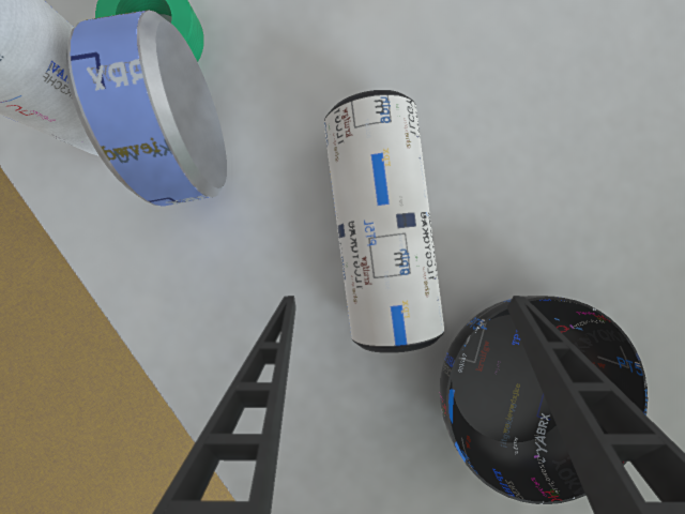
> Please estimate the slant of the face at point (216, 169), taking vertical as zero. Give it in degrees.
approximately 0 degrees
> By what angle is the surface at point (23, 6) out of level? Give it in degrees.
approximately 90 degrees
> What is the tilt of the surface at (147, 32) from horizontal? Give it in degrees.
approximately 49 degrees
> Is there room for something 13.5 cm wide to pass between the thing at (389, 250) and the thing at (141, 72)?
no
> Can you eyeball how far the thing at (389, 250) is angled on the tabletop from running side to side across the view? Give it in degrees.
approximately 83 degrees
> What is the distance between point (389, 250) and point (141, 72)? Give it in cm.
approximately 12.5 cm
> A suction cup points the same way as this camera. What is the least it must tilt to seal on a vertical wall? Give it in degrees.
approximately 87 degrees
